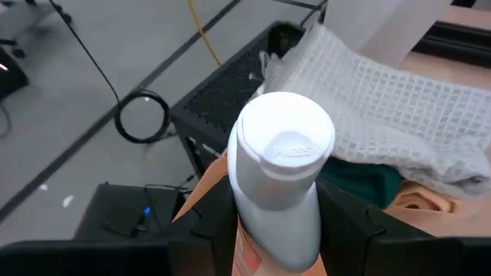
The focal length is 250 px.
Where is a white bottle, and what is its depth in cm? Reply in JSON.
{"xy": [283, 178], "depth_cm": 6.5}
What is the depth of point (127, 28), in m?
1.941
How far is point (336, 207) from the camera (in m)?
0.076
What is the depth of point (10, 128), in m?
1.389
